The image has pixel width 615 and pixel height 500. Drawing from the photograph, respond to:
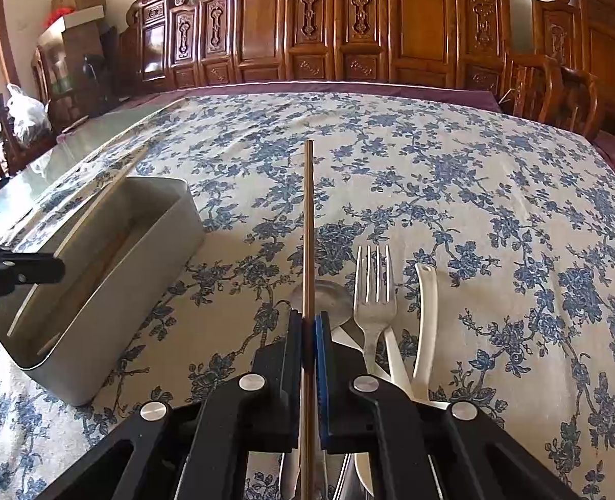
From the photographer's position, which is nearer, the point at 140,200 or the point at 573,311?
the point at 573,311

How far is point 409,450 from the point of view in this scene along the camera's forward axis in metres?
0.06

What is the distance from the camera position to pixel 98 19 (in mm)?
1269

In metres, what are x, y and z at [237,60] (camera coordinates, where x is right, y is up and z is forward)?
(-0.332, 0.890, 1.265)

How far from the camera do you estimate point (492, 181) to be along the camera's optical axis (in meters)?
0.32

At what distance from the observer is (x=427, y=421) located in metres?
0.07

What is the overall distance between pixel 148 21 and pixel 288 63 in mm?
1001

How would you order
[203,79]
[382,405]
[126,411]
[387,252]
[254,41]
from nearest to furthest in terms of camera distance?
[382,405] < [126,411] < [387,252] < [254,41] < [203,79]

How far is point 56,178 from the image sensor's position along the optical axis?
48.3cm

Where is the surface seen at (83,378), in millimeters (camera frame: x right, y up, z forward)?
(-149, -86, 157)

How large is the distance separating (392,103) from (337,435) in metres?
0.58

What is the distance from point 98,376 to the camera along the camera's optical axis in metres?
0.17

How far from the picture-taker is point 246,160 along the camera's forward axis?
0.40 meters

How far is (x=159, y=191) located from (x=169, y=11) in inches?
65.85

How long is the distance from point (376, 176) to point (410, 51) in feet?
3.28

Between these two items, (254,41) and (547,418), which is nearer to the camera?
(547,418)

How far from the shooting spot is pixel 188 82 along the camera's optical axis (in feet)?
4.62

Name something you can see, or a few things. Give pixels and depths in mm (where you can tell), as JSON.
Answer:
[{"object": "metal spoon", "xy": [328, 300], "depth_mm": 221}, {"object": "white plastic spoon", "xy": [426, 318], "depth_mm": 196}, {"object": "steel fork", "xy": [374, 293], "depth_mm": 220}, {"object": "dark brown chopstick", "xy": [307, 226]}]
